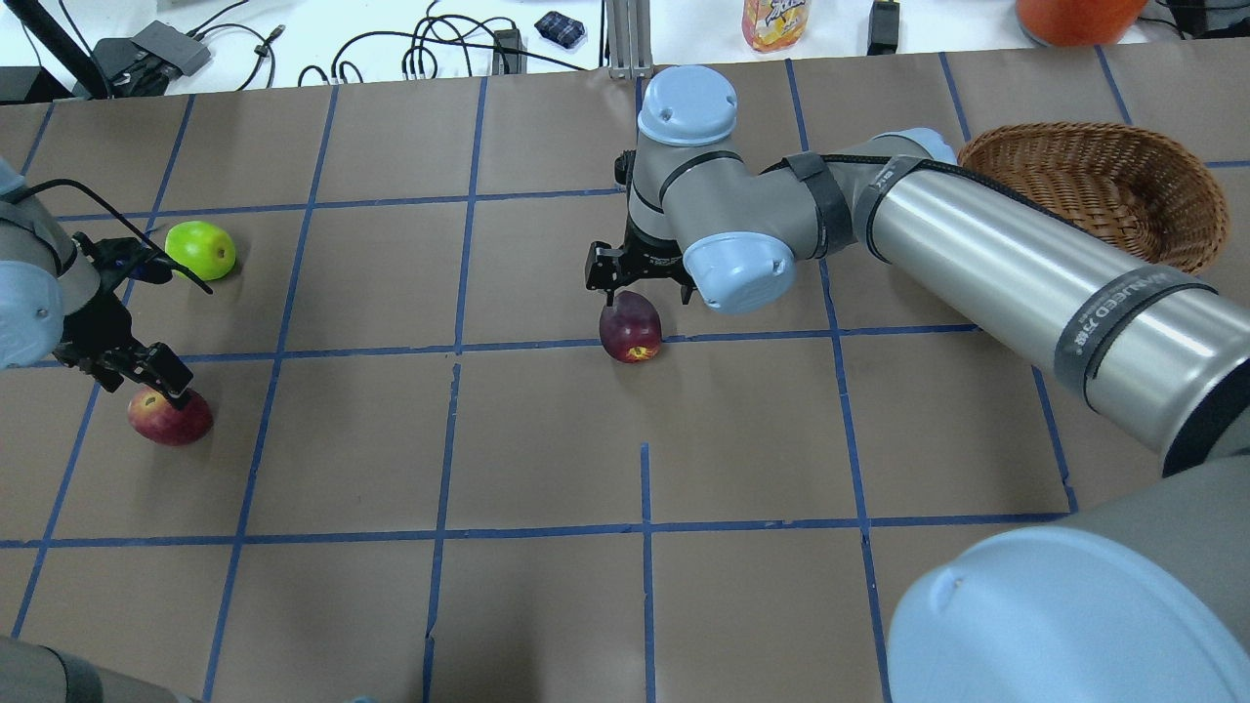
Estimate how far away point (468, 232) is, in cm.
96.9
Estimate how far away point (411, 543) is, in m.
0.796
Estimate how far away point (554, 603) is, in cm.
75.7
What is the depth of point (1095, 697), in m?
0.176
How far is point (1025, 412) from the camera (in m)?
0.819
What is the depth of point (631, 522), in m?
0.787
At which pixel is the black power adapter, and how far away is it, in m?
(884, 19), 1.166 m
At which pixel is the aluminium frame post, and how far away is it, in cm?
(628, 21), 97.7 cm
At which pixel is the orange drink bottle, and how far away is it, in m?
(767, 25), 1.146 m
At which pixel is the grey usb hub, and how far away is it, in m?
(184, 52), 1.226 m
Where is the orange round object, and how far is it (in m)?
(1062, 22), 1.099 m
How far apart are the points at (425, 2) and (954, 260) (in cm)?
120.6
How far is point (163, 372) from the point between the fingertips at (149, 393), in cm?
10.7
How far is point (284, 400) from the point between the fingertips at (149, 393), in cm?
14.2
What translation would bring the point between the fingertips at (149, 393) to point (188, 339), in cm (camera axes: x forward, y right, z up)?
12.8, -3.7, 6.6
